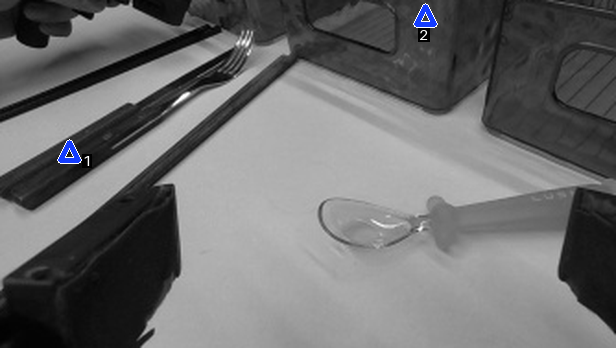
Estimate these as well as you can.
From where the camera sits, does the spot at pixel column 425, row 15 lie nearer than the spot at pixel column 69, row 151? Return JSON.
{"result": true}
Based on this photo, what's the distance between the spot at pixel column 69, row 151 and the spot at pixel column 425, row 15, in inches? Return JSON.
{"result_in": 9.0}
